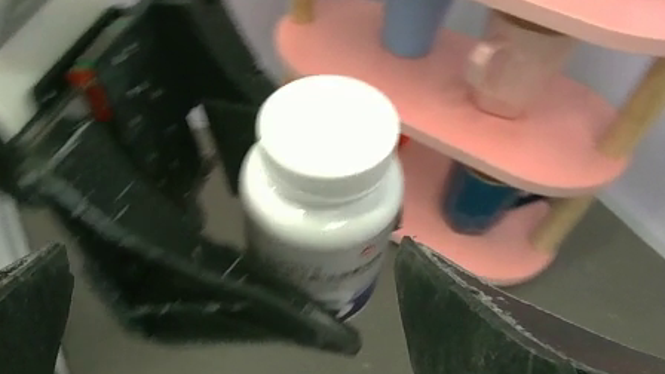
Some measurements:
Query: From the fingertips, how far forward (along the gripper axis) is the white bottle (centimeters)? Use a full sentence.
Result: Along the tool axis, the white bottle sits beyond the tool tip by 1.8 cm.
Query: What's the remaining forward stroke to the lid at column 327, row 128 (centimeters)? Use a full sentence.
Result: The lid at column 327, row 128 lies ahead of the gripper tips, along the gripper axis, by 3.4 cm.
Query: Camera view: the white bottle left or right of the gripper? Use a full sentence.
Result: The lateral correction needed for the white bottle is to the right.
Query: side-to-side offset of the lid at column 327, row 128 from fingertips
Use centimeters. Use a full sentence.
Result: For the fingers to line up with the lid at column 327, row 128, the hand should shift 2.6 cm right.
